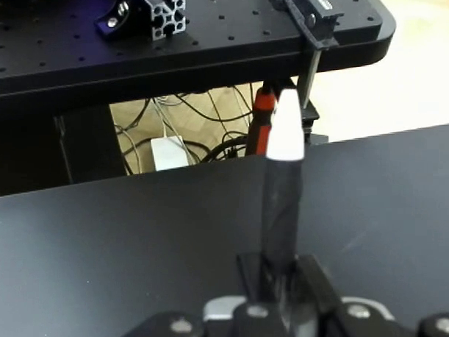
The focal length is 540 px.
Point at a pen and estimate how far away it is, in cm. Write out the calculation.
Location: (286, 136)
Edge pixels: (263, 193), (300, 195)
Span in the image = sqrt((300 - 263)^2 + (195 - 193)^2) = 37 px
Real span ≈ 1.1 cm
Depth = focal length * real span / span in the image = 540 * 1.1 / 37 = 16.1 cm
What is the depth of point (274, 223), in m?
0.166
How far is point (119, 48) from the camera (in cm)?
43.2
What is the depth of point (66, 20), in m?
0.451
